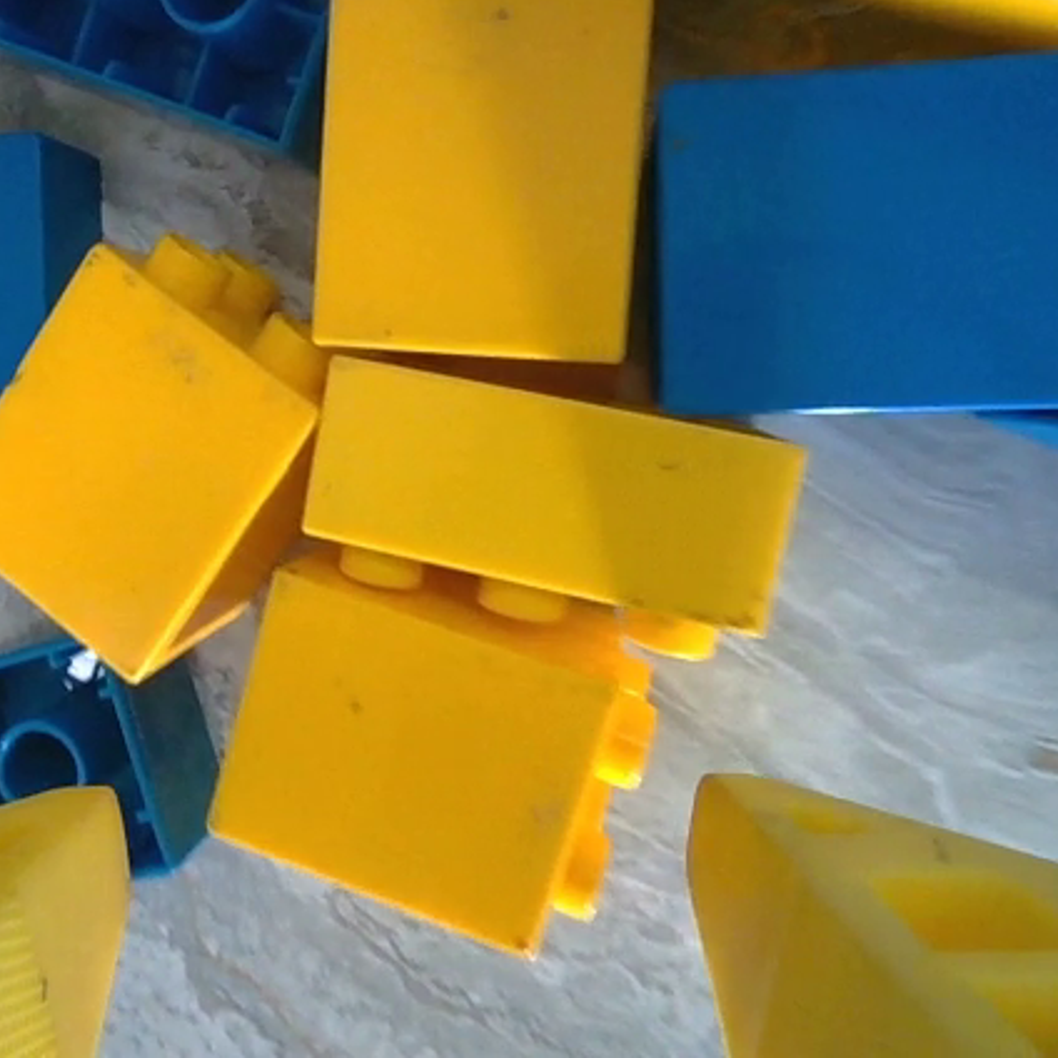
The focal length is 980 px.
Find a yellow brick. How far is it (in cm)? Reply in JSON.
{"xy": [485, 78], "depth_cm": 9.5}
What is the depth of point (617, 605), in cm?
10.6
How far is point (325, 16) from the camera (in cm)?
10.7
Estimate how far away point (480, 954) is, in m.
0.136
